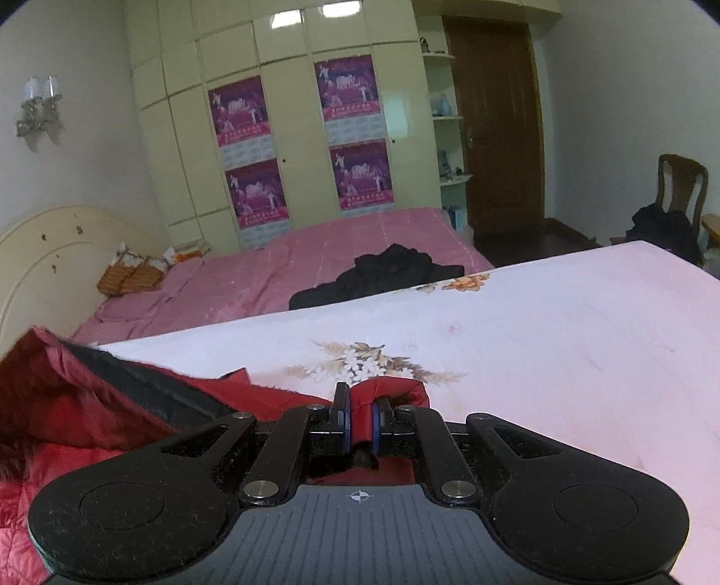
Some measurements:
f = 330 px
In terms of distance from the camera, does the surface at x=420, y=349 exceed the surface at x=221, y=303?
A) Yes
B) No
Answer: B
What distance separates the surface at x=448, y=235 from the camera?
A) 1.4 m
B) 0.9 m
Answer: A
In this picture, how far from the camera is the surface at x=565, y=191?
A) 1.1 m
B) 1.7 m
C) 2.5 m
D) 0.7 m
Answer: C
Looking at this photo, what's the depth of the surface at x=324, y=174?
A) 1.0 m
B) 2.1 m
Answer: B
